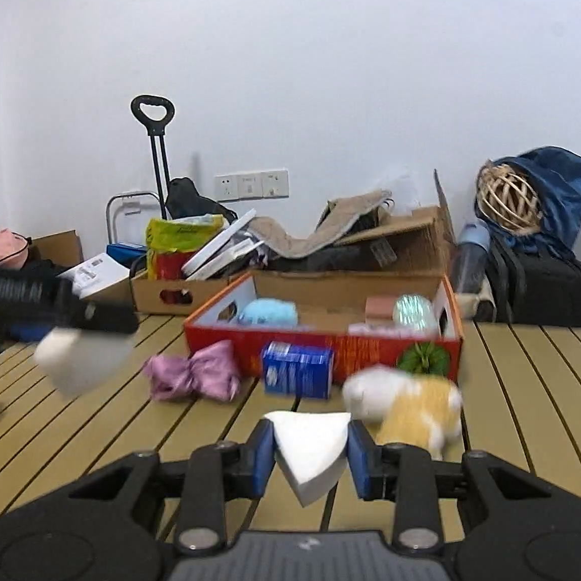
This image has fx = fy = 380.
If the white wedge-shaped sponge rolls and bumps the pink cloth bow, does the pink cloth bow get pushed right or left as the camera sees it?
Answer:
left
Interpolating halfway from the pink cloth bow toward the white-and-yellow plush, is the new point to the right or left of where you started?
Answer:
right
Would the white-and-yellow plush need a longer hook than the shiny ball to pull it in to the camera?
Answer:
no
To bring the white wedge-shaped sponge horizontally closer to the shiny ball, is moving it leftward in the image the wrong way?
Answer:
yes
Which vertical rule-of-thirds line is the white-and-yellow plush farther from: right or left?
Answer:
left
